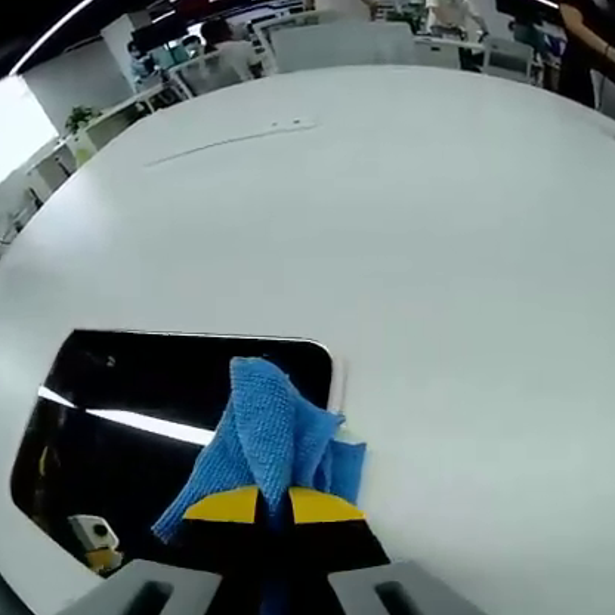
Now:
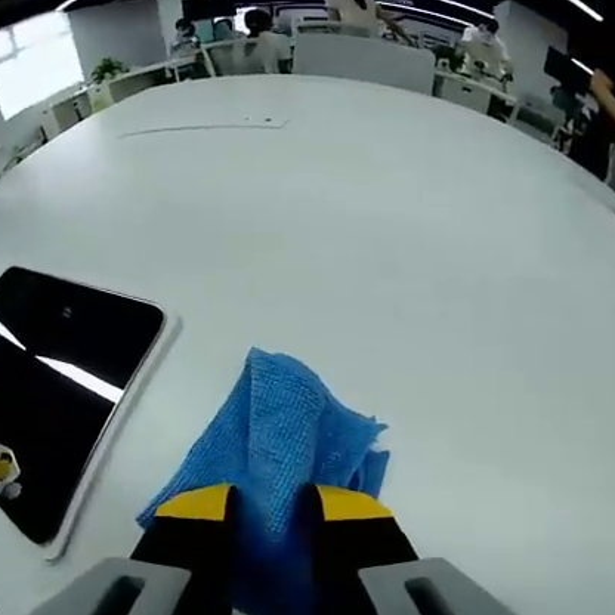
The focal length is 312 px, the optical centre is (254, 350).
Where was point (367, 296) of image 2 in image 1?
[499, 291]
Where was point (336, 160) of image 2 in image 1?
[392, 151]
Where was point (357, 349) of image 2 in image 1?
[513, 346]
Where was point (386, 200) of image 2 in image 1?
[461, 185]
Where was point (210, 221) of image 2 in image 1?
[312, 238]
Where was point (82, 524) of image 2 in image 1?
hidden
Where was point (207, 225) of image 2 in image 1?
[312, 243]
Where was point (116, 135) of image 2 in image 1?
[132, 169]
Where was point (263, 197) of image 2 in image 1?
[352, 203]
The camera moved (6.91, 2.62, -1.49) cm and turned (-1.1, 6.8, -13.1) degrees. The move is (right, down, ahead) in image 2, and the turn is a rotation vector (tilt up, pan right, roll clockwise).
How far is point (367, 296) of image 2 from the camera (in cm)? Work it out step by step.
In image 1: (499, 291)
Lens distortion: too large to triangulate
Estimated depth ≈ 17.8 cm
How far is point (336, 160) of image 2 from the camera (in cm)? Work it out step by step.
In image 1: (392, 151)
Lens distortion: too large to triangulate
Estimated depth ≈ 28.2 cm
